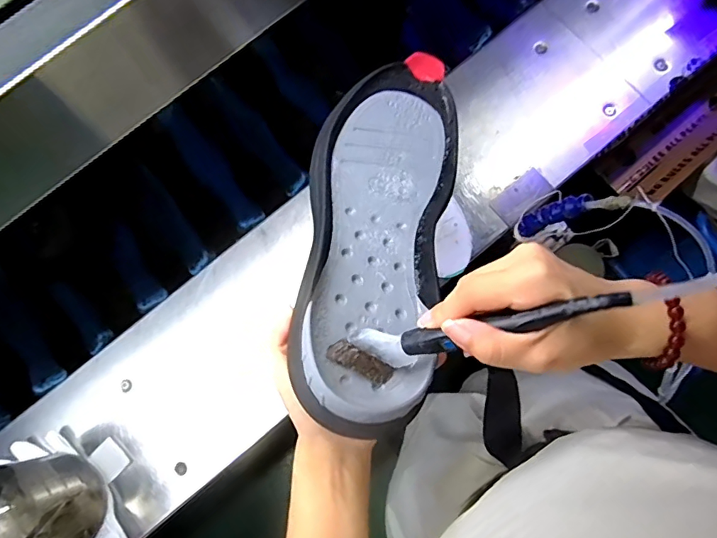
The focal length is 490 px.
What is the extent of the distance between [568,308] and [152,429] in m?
0.62

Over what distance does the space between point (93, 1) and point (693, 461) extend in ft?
1.39

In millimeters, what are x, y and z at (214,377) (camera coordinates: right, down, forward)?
(-201, 153, 699)

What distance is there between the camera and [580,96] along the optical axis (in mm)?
715

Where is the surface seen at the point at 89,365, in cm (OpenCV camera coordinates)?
(-36.4, 13.1, 68.1)

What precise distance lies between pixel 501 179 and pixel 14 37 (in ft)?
1.86

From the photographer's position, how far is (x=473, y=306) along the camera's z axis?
0.26 metres

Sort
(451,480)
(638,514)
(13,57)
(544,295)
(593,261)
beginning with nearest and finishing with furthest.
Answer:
(638,514) → (544,295) → (13,57) → (451,480) → (593,261)

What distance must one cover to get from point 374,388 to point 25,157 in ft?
2.28

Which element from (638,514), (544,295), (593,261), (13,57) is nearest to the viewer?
(638,514)

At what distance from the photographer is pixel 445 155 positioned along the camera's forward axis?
1.387 feet

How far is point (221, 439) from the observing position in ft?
2.26

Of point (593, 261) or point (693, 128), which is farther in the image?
point (693, 128)

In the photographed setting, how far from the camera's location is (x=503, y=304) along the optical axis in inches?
10.00

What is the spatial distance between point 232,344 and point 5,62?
1.531 ft

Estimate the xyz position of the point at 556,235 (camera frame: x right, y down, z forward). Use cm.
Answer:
(29.5, -5.0, 72.1)

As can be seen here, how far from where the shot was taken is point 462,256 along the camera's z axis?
0.65 meters

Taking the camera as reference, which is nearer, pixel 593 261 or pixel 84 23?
pixel 84 23

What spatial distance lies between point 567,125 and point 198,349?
0.62m

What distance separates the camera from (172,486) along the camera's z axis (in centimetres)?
66.8

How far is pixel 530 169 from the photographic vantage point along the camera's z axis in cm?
69.1

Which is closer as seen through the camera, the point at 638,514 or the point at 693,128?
the point at 638,514

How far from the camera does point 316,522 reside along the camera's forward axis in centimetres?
32.7
